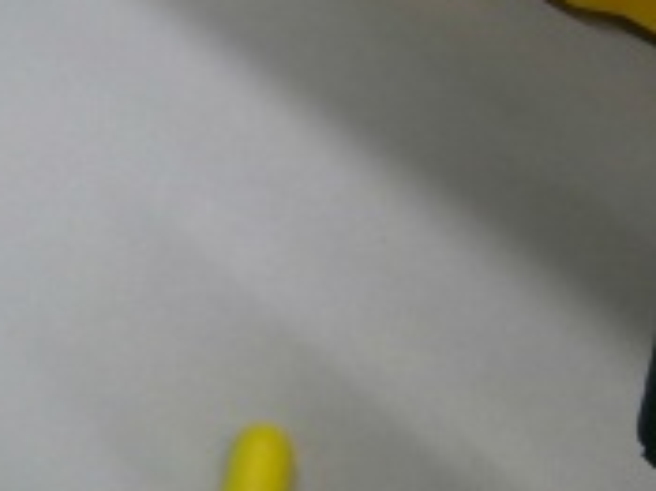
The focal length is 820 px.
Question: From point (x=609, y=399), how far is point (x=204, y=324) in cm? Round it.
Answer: A string stretched from point (x=609, y=399) to point (x=204, y=324) would measure 7 centimeters.

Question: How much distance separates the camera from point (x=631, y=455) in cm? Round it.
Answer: Point (x=631, y=455) lies at roughly 15 centimeters from the camera.

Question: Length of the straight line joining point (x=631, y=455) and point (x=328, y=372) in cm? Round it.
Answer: Measured in 3D, the distance from point (x=631, y=455) to point (x=328, y=372) is 5 centimeters.

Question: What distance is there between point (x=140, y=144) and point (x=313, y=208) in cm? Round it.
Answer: The segment joining point (x=140, y=144) and point (x=313, y=208) has a length of 4 centimeters.

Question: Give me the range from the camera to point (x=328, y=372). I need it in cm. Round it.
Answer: Point (x=328, y=372) is at a depth of 15 centimeters.

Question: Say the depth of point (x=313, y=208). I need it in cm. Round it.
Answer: Point (x=313, y=208) appears at a camera distance of 17 centimeters.

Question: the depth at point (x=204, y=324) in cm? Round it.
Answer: From where the picture was taken, point (x=204, y=324) is about 15 centimeters away.

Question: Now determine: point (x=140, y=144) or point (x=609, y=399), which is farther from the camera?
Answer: Of point (x=140, y=144) and point (x=609, y=399), the one with the larger depth is point (x=140, y=144).

